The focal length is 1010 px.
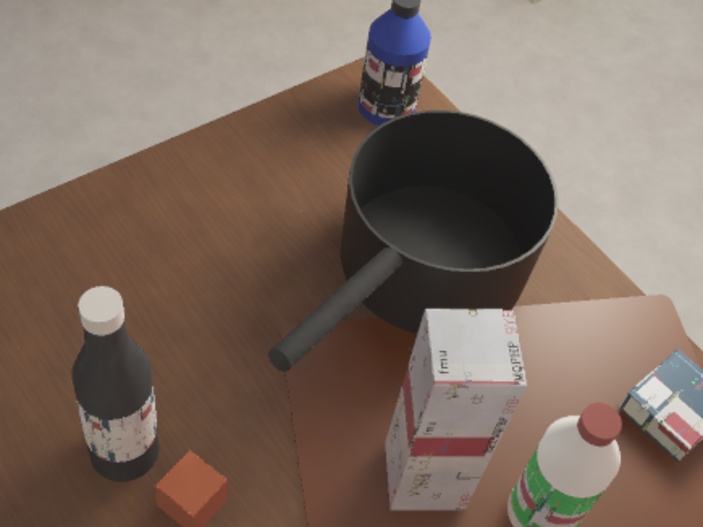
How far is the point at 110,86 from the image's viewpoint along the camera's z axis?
205.3 centimetres

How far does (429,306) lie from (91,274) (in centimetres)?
33.4

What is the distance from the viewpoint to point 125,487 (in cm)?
86.9

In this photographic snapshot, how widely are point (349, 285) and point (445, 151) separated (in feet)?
0.847

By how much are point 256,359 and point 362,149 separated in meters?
0.227

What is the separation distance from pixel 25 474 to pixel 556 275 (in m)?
0.555

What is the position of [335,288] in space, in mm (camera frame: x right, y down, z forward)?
(-16, 25, 1016)

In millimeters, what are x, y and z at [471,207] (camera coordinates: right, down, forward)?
(129, -60, 1089)

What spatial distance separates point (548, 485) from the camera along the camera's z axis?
2.627 feet

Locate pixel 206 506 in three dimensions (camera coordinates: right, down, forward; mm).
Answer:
(-119, 200, 830)

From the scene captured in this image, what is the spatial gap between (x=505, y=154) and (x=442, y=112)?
7.8 centimetres

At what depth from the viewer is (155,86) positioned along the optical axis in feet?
6.780

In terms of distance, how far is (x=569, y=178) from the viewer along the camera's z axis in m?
2.038

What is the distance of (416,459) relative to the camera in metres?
0.800

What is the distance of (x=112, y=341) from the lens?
0.720m

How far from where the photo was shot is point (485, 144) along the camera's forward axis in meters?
1.035

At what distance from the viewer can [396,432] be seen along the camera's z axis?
85.4 centimetres
